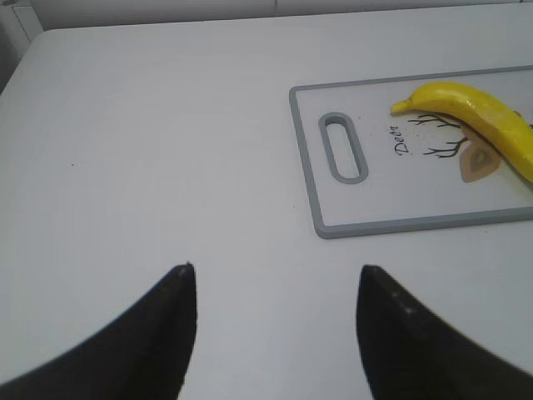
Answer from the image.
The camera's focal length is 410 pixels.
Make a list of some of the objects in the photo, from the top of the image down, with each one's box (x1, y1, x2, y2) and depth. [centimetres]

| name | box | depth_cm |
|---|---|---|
| white cutting board | [290, 67, 533, 238] | 41.9 |
| yellow banana | [391, 82, 533, 182] | 42.7 |

